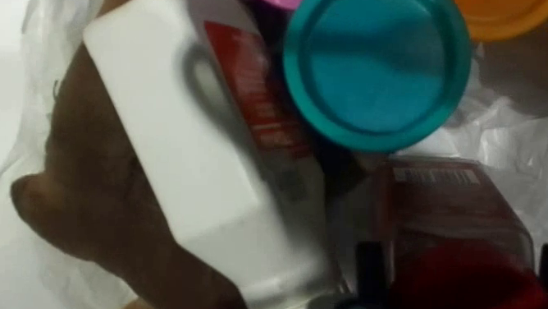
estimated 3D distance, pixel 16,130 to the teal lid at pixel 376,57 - 179 mm
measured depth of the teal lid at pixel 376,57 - 161 mm
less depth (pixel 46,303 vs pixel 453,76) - Pixel 453,76
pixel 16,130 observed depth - 276 mm
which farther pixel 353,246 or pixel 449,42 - Pixel 353,246
